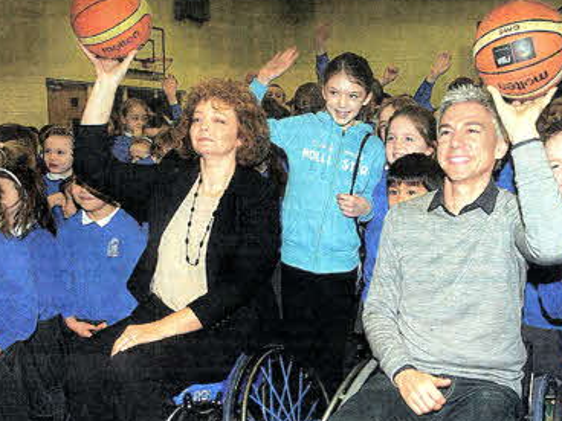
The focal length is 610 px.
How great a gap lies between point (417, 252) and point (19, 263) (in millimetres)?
1655

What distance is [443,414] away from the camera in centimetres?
170

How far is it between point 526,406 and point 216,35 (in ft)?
29.6

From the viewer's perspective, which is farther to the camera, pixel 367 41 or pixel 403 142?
pixel 367 41

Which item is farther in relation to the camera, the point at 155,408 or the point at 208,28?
the point at 208,28

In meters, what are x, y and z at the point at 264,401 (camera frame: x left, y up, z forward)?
(0.05, -0.69, 2.25)

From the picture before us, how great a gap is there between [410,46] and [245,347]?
799cm

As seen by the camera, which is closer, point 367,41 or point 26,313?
point 26,313

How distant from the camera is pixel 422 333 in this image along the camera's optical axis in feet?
5.95

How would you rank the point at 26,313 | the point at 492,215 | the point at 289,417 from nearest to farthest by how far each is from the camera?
the point at 492,215 → the point at 289,417 → the point at 26,313

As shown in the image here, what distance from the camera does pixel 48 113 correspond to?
8.52 metres

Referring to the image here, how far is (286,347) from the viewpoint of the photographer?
7.33 ft

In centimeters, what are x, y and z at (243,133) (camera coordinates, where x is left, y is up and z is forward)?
(14, 29, 233)

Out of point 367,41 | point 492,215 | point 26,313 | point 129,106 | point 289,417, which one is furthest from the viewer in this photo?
point 367,41

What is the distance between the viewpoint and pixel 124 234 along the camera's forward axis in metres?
2.86

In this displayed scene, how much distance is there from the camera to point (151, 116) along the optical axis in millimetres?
5853

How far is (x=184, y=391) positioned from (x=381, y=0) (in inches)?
333

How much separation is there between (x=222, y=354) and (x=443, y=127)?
1063 mm

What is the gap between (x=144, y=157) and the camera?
432 cm

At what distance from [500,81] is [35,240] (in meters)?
2.13

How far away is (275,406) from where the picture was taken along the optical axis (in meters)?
2.49

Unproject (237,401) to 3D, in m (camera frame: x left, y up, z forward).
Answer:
(0.13, -0.59, 1.91)

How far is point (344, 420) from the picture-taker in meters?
1.72
